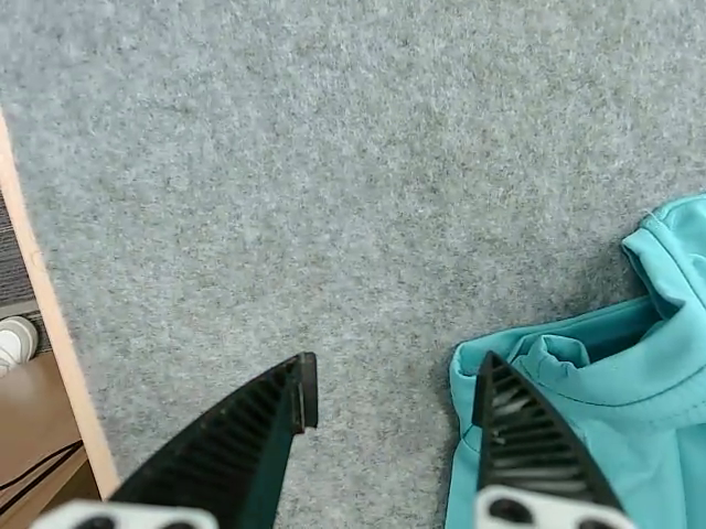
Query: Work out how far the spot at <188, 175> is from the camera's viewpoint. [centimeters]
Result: 20.6 cm
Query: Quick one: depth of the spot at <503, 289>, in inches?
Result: 8.7 in
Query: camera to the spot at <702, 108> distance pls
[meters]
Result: 0.203 m
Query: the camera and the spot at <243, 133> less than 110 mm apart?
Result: No
